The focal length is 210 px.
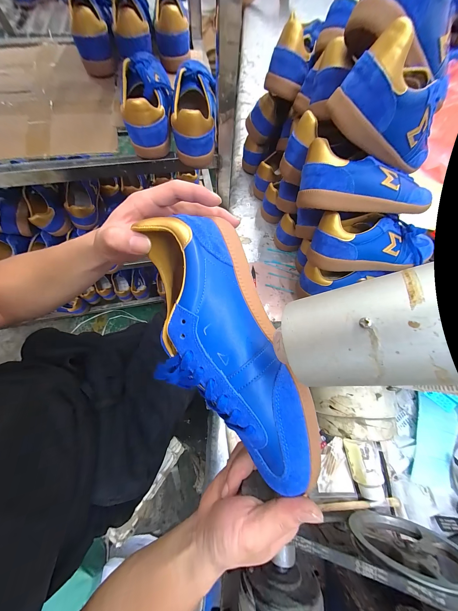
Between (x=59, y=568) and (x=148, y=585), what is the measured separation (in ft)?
0.553

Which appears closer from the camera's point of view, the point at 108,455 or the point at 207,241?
the point at 207,241

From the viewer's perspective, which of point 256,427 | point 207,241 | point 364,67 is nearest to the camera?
point 256,427

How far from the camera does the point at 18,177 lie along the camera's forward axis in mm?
416

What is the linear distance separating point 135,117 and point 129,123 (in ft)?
0.069

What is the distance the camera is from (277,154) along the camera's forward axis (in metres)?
0.557

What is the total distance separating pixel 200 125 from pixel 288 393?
0.442 m

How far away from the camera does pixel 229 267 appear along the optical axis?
0.194 metres

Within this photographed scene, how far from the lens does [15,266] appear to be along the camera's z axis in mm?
289

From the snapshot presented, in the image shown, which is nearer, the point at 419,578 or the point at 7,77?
the point at 419,578

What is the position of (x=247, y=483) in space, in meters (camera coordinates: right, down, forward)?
(0.018, 0.178, 0.212)

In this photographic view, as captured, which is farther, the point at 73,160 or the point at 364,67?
the point at 73,160

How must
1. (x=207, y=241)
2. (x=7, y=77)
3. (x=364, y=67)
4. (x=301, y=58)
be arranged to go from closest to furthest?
(x=207, y=241), (x=364, y=67), (x=301, y=58), (x=7, y=77)

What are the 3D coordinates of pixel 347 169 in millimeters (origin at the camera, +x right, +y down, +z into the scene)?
(169, -194, 303)

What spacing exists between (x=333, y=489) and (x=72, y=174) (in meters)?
0.771

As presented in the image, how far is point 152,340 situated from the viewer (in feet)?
1.542

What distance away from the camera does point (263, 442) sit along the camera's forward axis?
163 millimetres

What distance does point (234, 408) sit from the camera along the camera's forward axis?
0.542 ft

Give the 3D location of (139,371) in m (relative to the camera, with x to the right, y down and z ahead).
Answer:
(-0.181, 0.133, 0.429)

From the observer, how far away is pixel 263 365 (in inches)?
6.67

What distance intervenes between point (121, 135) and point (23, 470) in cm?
59.9

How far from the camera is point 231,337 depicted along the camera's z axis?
17.0 cm

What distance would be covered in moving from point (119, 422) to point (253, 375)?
1.081ft
